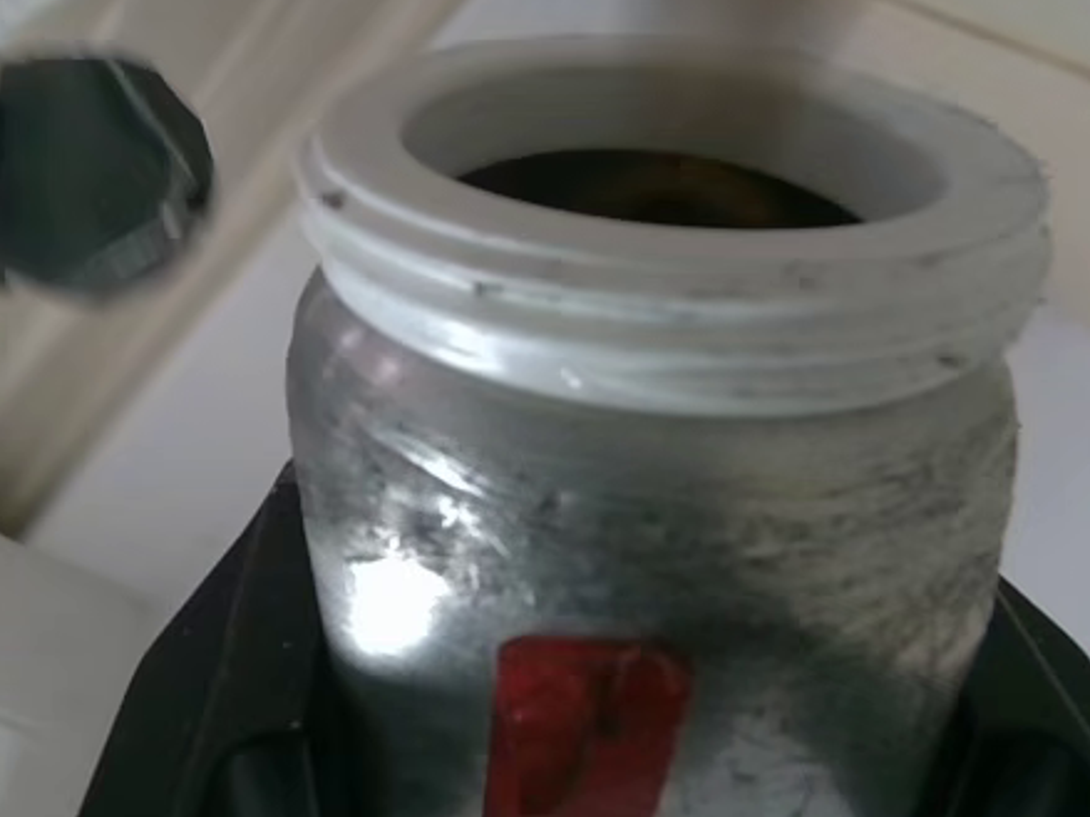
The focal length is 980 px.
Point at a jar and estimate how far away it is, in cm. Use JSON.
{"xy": [656, 465], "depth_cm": 5.4}
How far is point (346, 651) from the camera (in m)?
0.063
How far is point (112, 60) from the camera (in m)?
0.142
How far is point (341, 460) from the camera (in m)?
0.060
